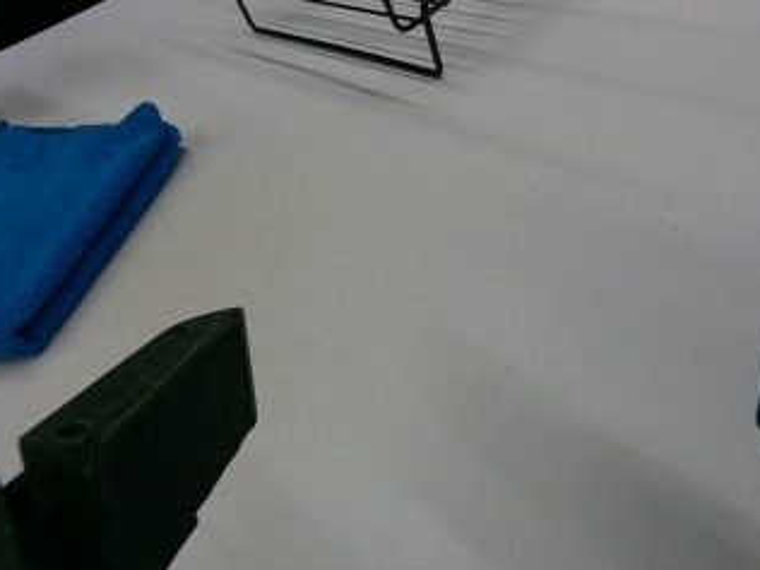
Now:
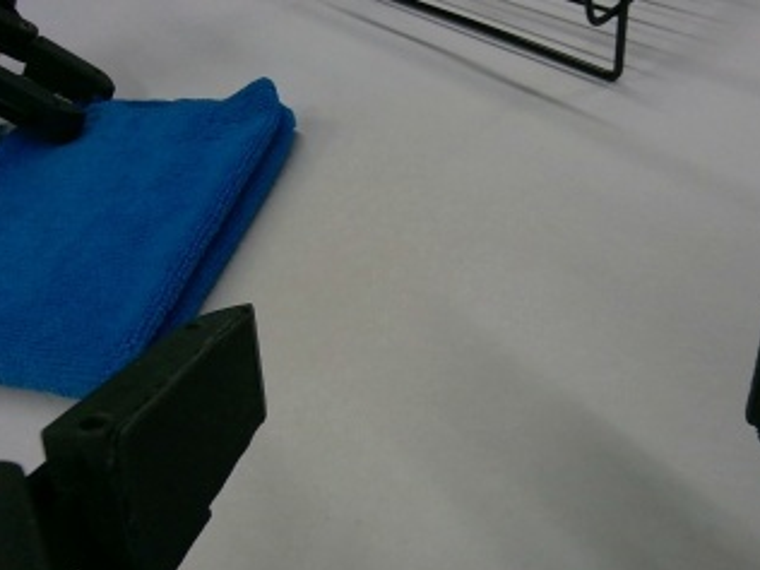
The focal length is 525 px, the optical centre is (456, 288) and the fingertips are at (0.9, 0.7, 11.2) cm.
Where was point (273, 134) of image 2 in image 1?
[158, 147]
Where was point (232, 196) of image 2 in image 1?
[117, 195]
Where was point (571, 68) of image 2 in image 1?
[403, 71]
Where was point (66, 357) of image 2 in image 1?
out of view
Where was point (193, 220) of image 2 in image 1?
[80, 213]
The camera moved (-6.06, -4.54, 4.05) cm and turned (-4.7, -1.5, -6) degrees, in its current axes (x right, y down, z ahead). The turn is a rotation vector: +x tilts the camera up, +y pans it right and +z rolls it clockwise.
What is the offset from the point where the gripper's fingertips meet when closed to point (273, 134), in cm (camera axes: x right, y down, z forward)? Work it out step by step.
Match in image 1: (158, 147)
Lens distortion: small
Without the rotation = (158, 147) rotated by (4.7, 1.5, 6) degrees = (187, 72)
Parallax in x = 187 - 273 = -86 px
Pixels from centre = 187 - 456 = -269 px
Depth = (focal length · move right - pixels from centre · move ahead) / parallax = (525 · (-6.06) - (-269) · 4.05) / (-86) = (-3181.5 - (-1089.45)) / (-86) = -2092.05 / (-86) = 24.3 cm
Right of the camera = (x - centre x) · depth / focal length = (273 - 456) · 24.3 / 525 = -8.5 cm
Down from the camera = (y - centre y) · depth / focal length = (134 - 288) · 24.3 / 525 = -7.1 cm
Offset = (right, down, depth) - fingertips = (-8.5, -7.1, 24.3) - (0.9, 0.7, 11.2) = (-9.4, -7.8, 13.1) cm
Between the fingers? no
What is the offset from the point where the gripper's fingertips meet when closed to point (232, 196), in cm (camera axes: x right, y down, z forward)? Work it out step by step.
Match in image 1: (117, 195)
Lens distortion: small
Without the rotation = (117, 195) rotated by (4.7, 1.5, 6) degrees = (143, 117)
Parallax in x = 143 - 232 = -89 px
Pixels from centre = 143 - 456 = -313 px
Depth = (focal length · move right - pixels from centre · move ahead) / parallax = (525 · (-6.06) - (-313) · 4.05) / (-89) = (-3181.5 - (-1267.65)) / (-89) = -1913.85 / (-89) = 21.5 cm
Right of the camera = (x - centre x) · depth / focal length = (232 - 456) · 21.5 / 525 = -9.2 cm
Down from the camera = (y - centre y) · depth / focal length = (196 - 288) · 21.5 / 525 = -3.8 cm
Offset = (right, down, depth) - fingertips = (-9.2, -3.8, 21.5) - (0.9, 0.7, 11.2) = (-10.1, -4.5, 10.3) cm
Between the fingers? no
